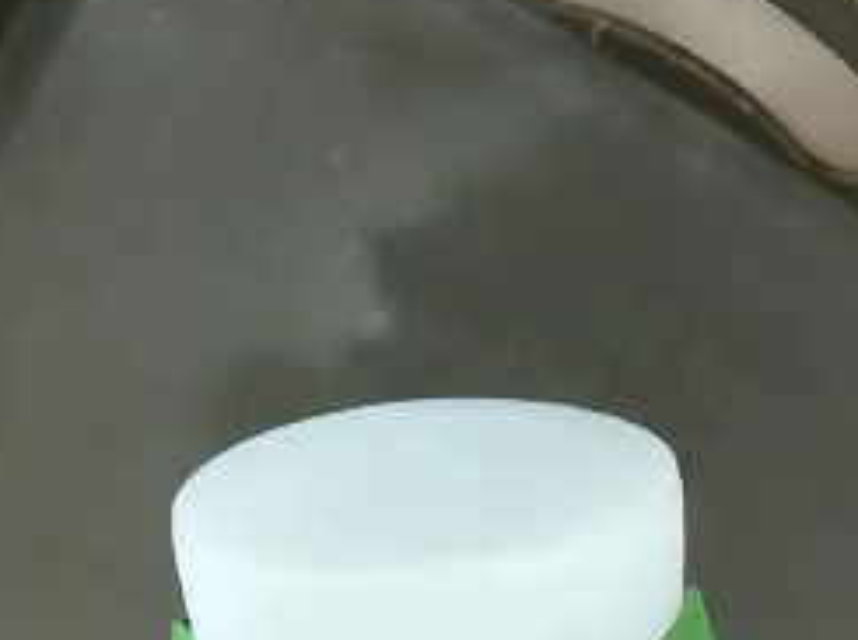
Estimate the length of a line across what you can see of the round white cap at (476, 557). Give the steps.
Physical span ≈ 5.2 cm
Edge pixels: (178, 574), (682, 546)
Span in the image = √((682 - 178)² + (574 - 546)²) = 505 px
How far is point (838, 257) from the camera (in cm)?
23.1
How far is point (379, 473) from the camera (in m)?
0.136
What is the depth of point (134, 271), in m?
0.251
